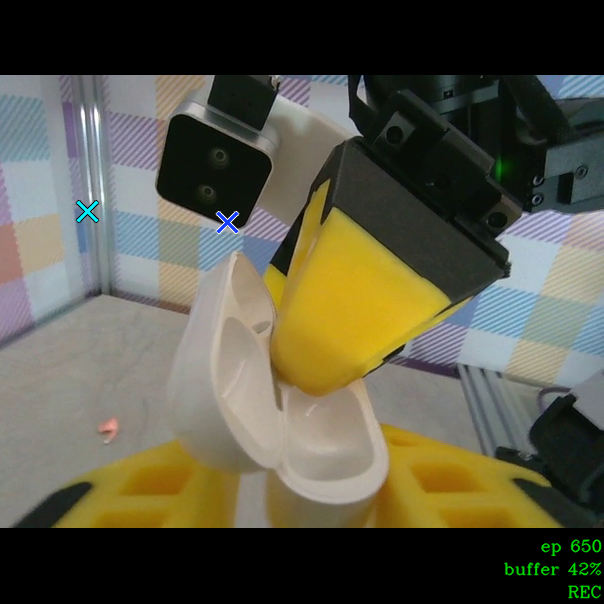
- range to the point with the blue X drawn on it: 0.16 metres
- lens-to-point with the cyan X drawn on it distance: 0.70 metres
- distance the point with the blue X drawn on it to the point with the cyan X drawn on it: 0.66 metres
